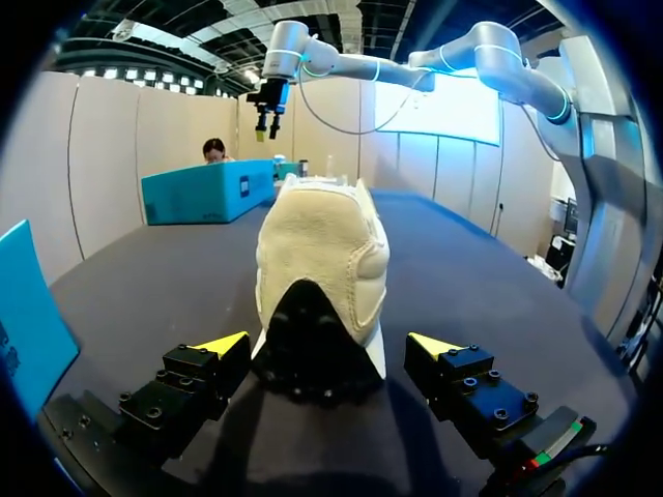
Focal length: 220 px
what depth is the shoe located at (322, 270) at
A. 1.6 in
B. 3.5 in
B.
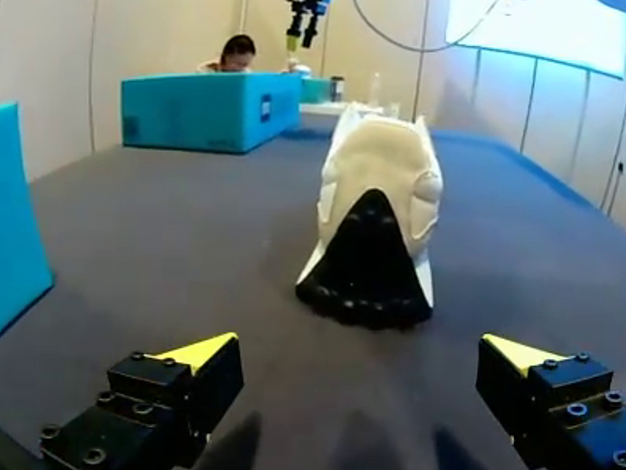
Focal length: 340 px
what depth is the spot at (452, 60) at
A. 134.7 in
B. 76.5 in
B.
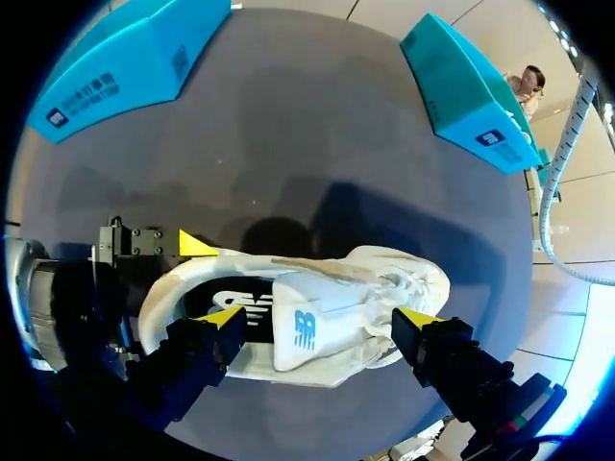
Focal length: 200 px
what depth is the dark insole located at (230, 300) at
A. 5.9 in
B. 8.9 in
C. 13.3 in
A.
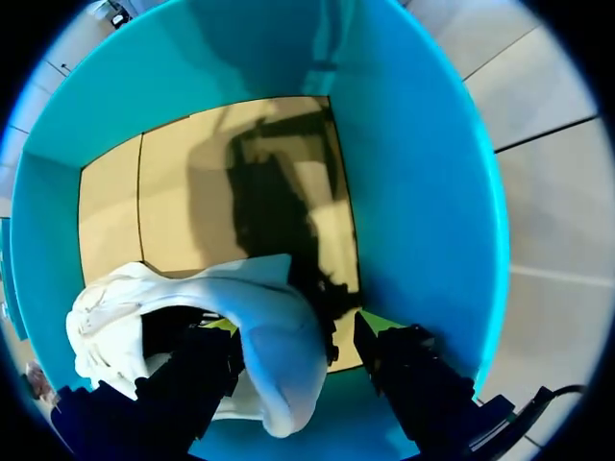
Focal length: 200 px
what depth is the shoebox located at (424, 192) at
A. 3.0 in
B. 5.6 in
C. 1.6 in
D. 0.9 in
A.
